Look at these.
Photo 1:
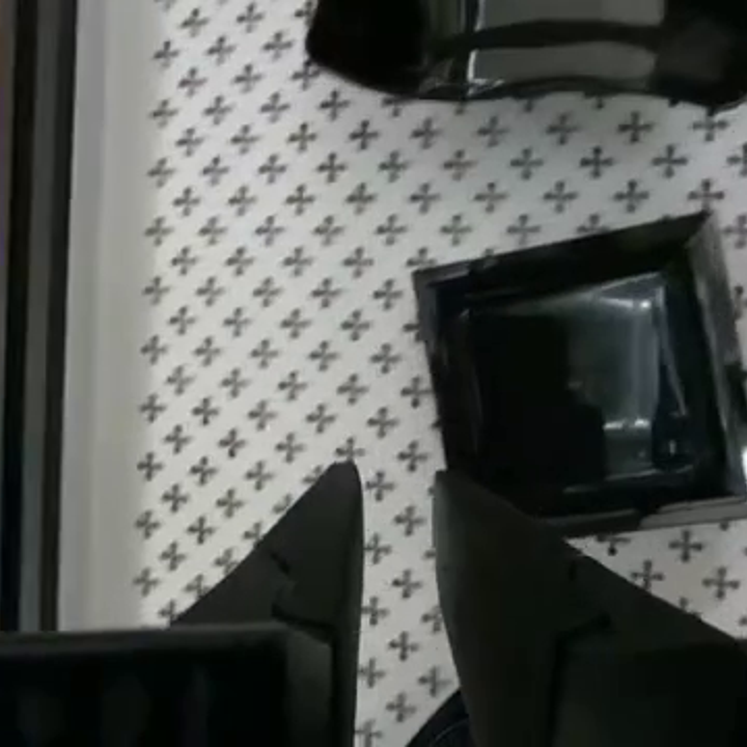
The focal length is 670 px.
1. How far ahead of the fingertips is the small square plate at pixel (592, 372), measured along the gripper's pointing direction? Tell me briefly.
About 4.6 centimeters along the axis.
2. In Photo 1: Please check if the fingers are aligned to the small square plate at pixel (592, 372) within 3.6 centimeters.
No
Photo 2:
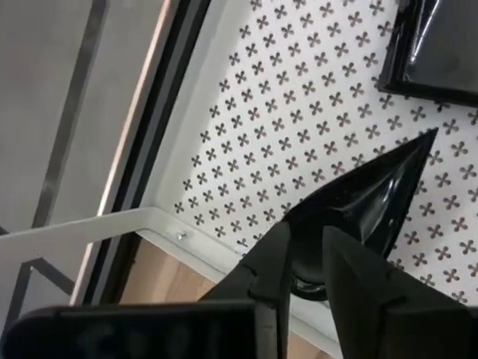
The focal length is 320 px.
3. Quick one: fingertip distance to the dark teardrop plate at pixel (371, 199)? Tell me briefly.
roughly 4.7 centimeters
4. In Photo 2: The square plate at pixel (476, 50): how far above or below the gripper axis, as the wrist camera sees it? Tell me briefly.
6.2 centimeters up in the wrist view.
